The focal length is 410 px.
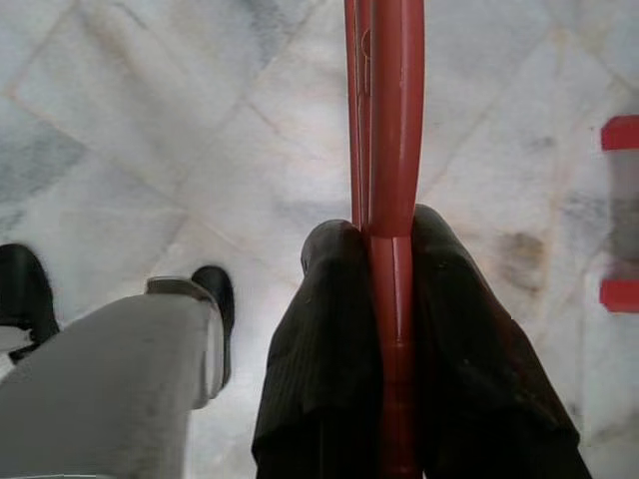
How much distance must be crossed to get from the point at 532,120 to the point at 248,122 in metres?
0.475

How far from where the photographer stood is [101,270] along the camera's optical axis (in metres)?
0.597

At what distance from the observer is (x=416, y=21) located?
0.066 m

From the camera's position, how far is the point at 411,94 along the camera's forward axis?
0.218 ft

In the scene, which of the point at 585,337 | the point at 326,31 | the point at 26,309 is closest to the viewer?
the point at 26,309

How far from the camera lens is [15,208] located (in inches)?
22.65

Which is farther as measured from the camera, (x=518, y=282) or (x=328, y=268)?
(x=518, y=282)

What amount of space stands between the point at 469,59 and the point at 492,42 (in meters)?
0.050

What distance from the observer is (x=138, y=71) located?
1.941 feet

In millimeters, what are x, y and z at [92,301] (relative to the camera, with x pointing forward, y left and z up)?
(597, 339, -106)

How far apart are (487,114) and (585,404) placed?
21.71 inches

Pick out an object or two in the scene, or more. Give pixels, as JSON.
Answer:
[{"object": "red hanger", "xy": [384, 150]}]

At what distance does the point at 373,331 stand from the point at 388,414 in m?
0.016

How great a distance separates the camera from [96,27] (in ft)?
1.905

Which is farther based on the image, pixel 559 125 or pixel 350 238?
pixel 559 125

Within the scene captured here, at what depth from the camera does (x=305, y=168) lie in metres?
0.632

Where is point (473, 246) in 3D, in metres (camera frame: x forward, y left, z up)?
(0.679, -0.258, -0.027)

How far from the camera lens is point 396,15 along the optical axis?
64mm
